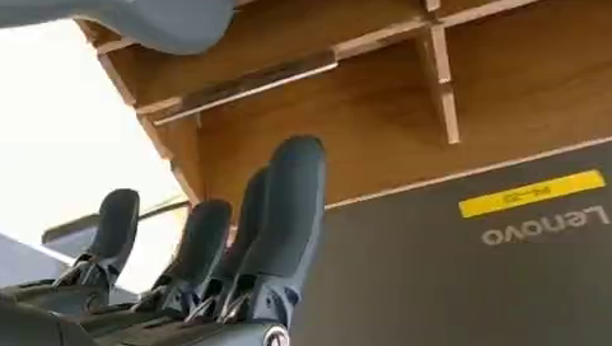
The difference in camera distance, pixel (66, 68) minus pixel (557, 38), is 10 centimetres.
The distance from the camera to the box at (583, 62) is 22 centimetres.
The real-world distance between the box at (583, 62) and pixel (577, 247) is approximately 12 centimetres.
